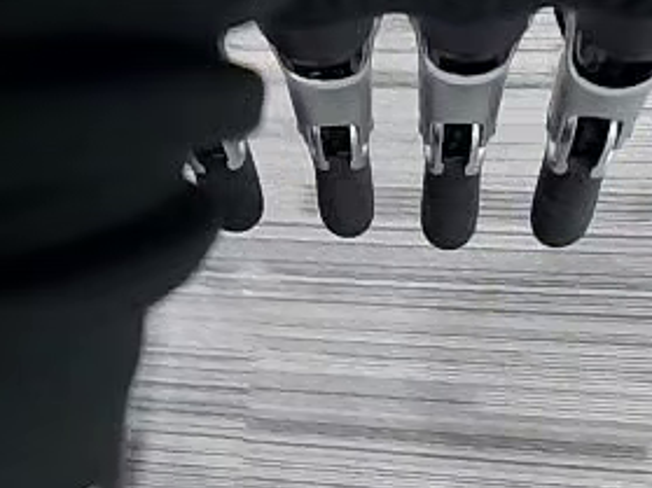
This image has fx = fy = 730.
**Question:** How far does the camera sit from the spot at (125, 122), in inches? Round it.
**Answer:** 2 inches

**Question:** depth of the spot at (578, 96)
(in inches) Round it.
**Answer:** 6 inches

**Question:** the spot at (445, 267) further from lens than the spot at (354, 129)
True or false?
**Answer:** true

